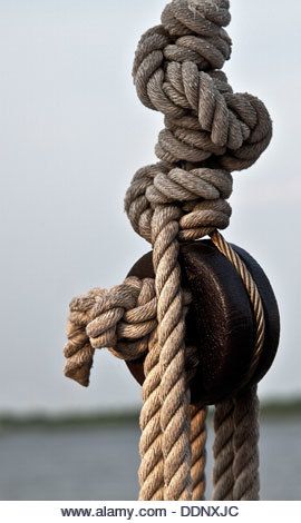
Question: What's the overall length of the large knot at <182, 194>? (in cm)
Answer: Roughly 10 cm.

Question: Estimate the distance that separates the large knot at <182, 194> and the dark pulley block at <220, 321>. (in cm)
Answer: Roughly 13 cm.

